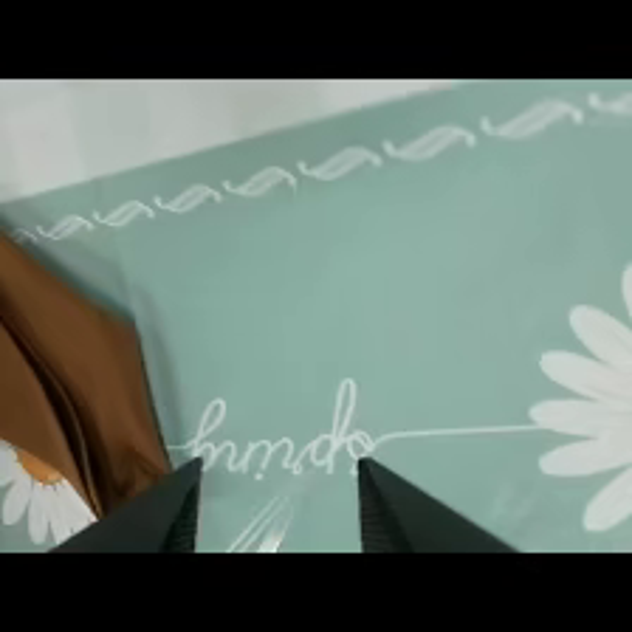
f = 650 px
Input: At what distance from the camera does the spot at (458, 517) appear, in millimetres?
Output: Roughly 151 mm.
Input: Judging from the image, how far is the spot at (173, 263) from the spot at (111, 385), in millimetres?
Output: ~73 mm
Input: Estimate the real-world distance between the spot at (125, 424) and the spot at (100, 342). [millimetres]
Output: Around 44 mm.
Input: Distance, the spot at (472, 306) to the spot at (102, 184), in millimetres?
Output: Best guess: 179 mm.
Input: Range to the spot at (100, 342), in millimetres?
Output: That's 326 mm.
